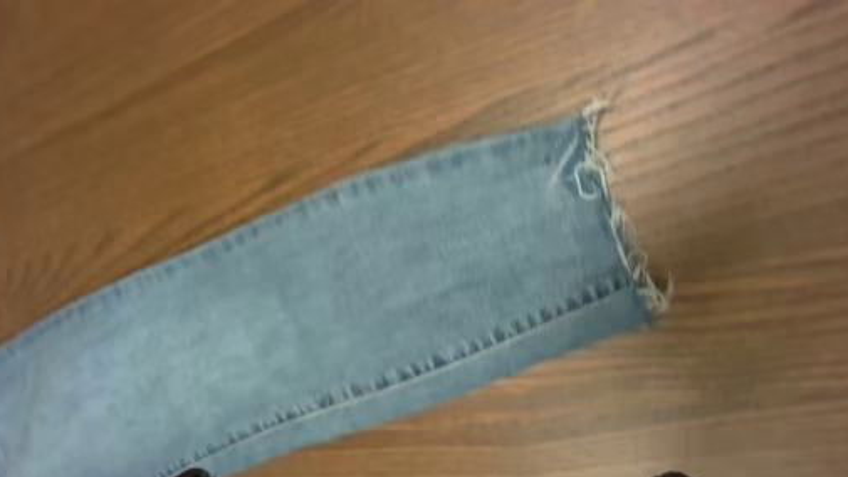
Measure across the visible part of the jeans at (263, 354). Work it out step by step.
Physical span ≈ 16.9 cm
Edge pixels: (217, 237), (300, 445)
Span in the image = √((300 - 217)² + (445 - 237)²) = 224 px
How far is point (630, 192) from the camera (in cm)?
29.4
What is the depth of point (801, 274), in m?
0.273
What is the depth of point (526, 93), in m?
0.304
